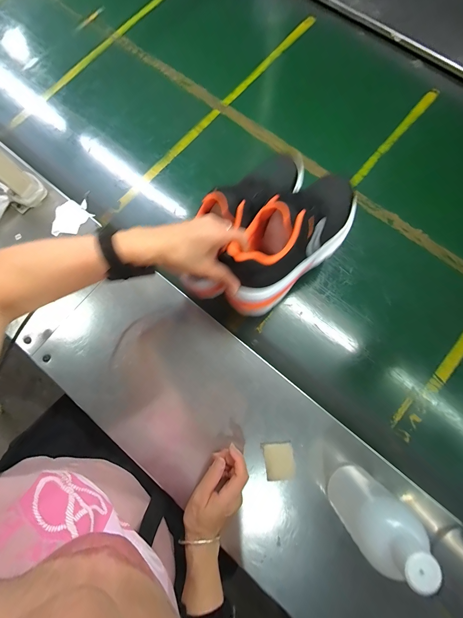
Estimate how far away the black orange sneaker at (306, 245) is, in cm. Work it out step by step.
Opposite edges: (231, 306), (355, 194)
True size across the line of sight ≈ 24.5 cm
Size in pixels = √((355 − 231)² + (306 − 194)²) = 167 px
Focal length ≈ 270 px
Depth = focal length × true size ÷ size in pixels = 270 × 24.5 ÷ 167 = 39.6 cm
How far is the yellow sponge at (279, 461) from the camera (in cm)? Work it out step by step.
Opposite edges: (278, 442), (278, 481)
True size across the line of sight ≈ 6.3 cm
Size in pixels = 481 − 442 = 39 px
Depth = focal length × true size ÷ size in pixels = 270 × 6.3 ÷ 39 = 43.6 cm
